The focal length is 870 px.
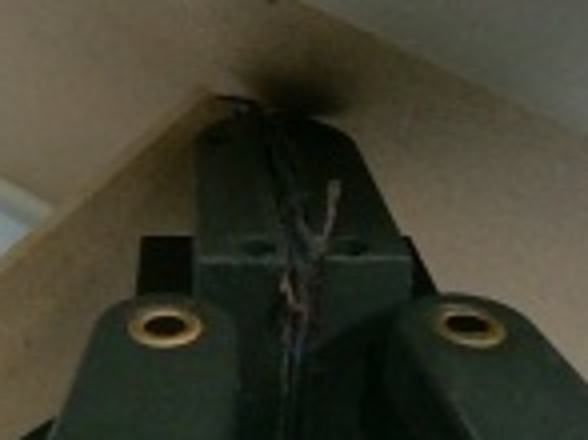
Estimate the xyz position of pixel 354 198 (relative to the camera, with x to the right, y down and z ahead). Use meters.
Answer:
(0.006, -0.002, 0.092)

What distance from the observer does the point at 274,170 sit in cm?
9.9

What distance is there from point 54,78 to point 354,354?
10.7 centimetres

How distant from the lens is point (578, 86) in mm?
83

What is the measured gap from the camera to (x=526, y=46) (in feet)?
0.231

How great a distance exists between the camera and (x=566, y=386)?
7.0 centimetres

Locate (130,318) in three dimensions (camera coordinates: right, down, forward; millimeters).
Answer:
(-14, 8, 73)

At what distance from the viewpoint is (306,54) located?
10.5cm

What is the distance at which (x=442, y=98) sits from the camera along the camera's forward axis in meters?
0.100

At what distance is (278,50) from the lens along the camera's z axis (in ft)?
0.357

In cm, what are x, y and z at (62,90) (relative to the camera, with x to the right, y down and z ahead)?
(-4.8, -2.7, 17.2)

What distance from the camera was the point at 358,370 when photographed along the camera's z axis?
0.085 metres

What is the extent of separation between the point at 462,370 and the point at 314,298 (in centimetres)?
1.7

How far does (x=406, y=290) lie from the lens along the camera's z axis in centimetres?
8.4
